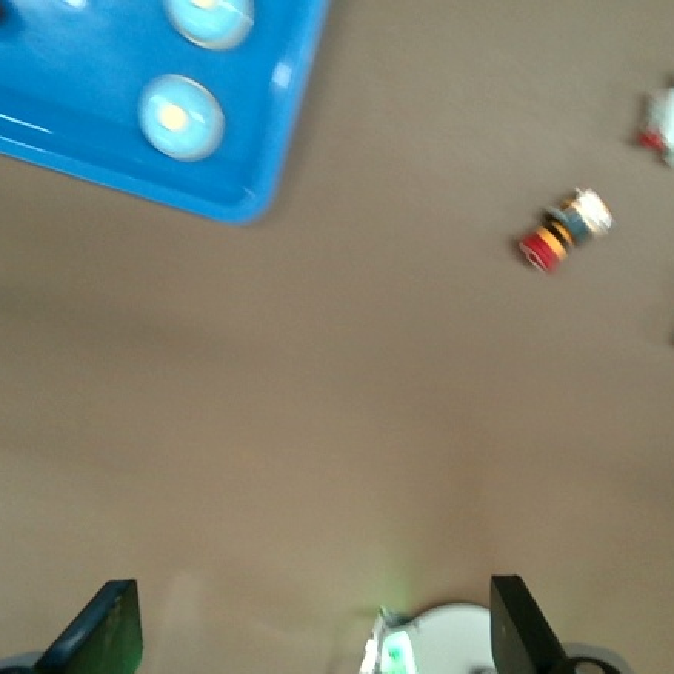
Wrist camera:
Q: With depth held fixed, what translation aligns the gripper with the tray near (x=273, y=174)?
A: left 2.2 inches / up 7.3 inches
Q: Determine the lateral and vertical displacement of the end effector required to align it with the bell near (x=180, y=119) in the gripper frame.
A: left 4.9 inches / up 8.8 inches
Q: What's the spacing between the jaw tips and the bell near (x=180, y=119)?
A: 16.6 inches
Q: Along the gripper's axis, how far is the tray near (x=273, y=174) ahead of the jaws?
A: 14.4 inches
